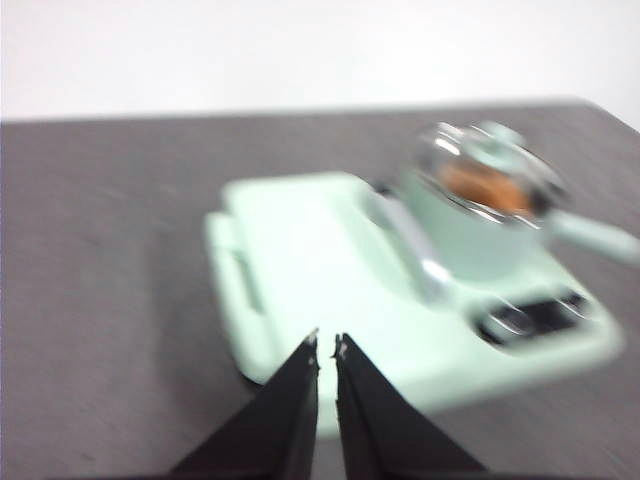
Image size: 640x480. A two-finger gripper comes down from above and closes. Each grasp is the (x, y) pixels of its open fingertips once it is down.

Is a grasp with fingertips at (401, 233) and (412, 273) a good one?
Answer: No

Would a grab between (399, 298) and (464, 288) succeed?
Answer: No

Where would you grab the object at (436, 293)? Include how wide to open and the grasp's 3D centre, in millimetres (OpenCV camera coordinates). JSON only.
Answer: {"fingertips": [[377, 264], [438, 248]], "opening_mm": 68, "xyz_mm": [75, 15, 420]}

